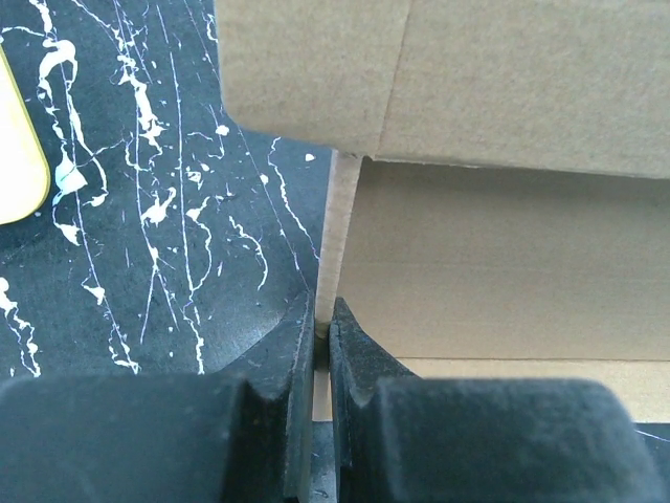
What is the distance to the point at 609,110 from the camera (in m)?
0.069

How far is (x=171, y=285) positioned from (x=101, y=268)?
1.35 inches

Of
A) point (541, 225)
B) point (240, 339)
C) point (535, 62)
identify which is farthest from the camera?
point (240, 339)

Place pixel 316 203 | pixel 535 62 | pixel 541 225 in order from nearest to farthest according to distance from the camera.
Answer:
pixel 535 62, pixel 541 225, pixel 316 203

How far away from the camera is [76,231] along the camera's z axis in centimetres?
19.7

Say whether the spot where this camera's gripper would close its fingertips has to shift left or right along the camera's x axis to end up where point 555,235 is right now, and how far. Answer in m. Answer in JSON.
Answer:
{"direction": "right", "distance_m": 0.092}

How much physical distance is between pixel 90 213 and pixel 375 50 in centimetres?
18.6

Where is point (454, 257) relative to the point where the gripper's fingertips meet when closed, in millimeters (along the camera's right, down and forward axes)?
(53, -18, 17)

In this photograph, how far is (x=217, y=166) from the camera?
0.213m

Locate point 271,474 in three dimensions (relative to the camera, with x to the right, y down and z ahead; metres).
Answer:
(-0.008, 0.032, 0.060)

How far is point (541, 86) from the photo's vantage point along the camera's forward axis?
0.066 m

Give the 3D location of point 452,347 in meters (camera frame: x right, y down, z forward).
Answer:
(0.059, 0.044, 0.193)

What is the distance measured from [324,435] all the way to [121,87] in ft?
0.679

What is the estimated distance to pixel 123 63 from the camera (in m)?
0.225

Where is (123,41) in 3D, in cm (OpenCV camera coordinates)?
(-11.5, -12.0, 22.9)

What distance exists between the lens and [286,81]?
0.212 feet

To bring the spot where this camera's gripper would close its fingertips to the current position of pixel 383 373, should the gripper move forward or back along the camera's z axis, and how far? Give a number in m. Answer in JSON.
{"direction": "back", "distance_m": 0.069}

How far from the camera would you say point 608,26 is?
0.200ft

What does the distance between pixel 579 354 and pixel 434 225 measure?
0.360 ft

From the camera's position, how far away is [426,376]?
0.624 ft

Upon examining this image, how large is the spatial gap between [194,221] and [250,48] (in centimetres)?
15.3

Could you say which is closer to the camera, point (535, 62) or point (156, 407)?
point (156, 407)

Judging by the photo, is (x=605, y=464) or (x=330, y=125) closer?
(x=605, y=464)

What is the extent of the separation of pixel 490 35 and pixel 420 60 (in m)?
0.011

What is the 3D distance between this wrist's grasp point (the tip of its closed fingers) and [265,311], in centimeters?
5.3

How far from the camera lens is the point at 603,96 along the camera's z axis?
0.221ft

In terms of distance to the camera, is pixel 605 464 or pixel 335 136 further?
pixel 335 136
